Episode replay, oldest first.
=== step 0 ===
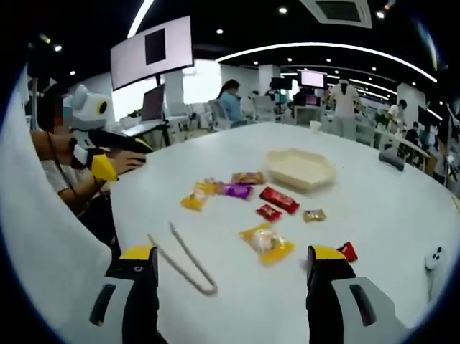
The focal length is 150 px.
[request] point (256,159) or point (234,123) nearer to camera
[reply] point (256,159)
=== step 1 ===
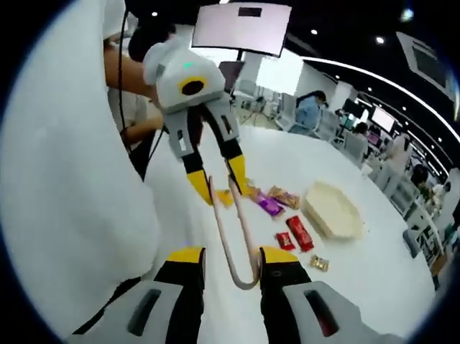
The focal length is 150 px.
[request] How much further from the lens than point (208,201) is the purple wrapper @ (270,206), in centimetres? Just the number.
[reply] 13.8
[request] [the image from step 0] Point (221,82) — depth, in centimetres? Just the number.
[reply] 473.2
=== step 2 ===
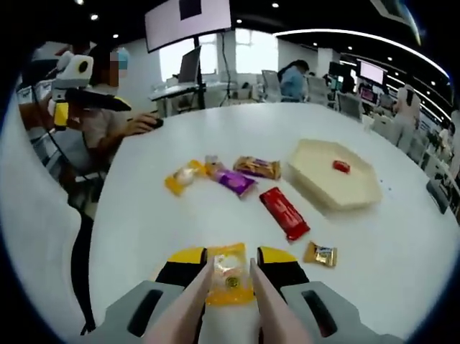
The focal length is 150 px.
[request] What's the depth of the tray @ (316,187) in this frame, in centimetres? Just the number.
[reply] 20.4
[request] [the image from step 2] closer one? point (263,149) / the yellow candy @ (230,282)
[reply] yellow candy @ (230,282)
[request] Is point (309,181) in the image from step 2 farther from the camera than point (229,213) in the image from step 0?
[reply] No
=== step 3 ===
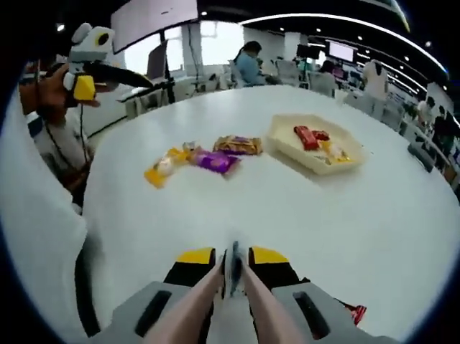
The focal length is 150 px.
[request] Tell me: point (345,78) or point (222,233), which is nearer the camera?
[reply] point (222,233)
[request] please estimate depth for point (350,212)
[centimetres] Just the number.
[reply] 15.5
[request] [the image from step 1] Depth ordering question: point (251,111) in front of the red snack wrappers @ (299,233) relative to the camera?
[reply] No
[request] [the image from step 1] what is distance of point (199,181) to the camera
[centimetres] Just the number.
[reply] 17.7
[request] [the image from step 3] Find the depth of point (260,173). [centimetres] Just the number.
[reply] 22.2
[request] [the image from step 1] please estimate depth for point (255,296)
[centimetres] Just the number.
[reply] 17.4
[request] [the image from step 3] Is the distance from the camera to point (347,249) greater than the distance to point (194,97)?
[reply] No
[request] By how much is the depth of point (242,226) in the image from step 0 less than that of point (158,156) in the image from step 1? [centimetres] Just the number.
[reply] 14.2
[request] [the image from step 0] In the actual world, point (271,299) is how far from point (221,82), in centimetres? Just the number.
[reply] 586.8
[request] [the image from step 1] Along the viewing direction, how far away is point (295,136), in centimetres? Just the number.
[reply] 85.6
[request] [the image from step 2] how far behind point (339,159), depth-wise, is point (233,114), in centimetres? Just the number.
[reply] 25.9
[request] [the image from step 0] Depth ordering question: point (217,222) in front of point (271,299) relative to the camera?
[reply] No
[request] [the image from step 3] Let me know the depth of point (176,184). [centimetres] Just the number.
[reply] 21.2
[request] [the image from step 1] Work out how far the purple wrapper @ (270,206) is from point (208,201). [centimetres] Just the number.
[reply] 18.1
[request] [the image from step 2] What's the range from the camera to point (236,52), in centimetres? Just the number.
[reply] 356.4
